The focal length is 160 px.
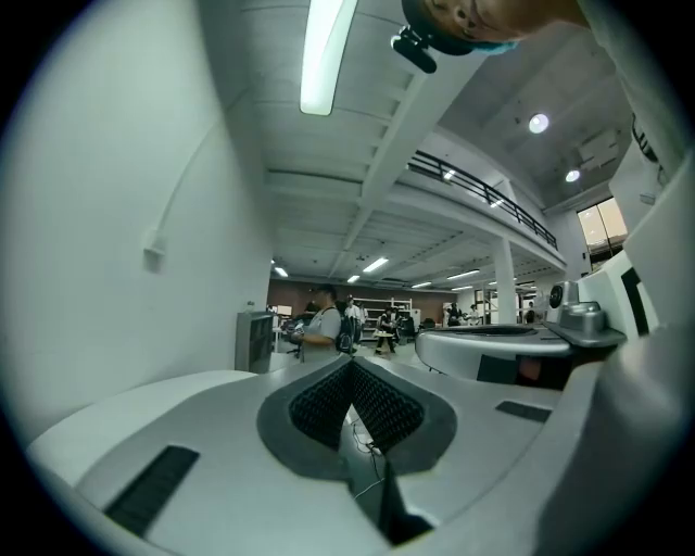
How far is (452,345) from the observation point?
0.310 feet

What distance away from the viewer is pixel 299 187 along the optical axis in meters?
1.619

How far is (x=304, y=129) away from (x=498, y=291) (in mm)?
3384

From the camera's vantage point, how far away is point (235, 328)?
127.3 centimetres

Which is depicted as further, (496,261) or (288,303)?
(288,303)

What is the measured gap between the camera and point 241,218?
3.931ft

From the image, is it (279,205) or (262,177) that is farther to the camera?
(279,205)

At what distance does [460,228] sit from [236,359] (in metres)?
3.184

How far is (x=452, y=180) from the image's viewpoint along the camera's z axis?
2285 millimetres

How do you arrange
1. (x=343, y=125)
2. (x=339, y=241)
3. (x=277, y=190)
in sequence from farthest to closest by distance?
(x=339, y=241) > (x=277, y=190) > (x=343, y=125)

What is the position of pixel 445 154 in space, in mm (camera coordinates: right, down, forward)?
(1750, -2223, 2314)

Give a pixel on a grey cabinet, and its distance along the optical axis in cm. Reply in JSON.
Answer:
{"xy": [254, 343], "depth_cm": 145.8}

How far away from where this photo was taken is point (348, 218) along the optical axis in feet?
8.492

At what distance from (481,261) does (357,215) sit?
11.443 ft

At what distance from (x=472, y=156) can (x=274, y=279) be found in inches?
219.58

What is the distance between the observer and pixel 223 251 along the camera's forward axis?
3.277 ft

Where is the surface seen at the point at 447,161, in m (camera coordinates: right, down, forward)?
(1.790, -2.104, 2.348)

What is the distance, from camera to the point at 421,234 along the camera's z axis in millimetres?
2878
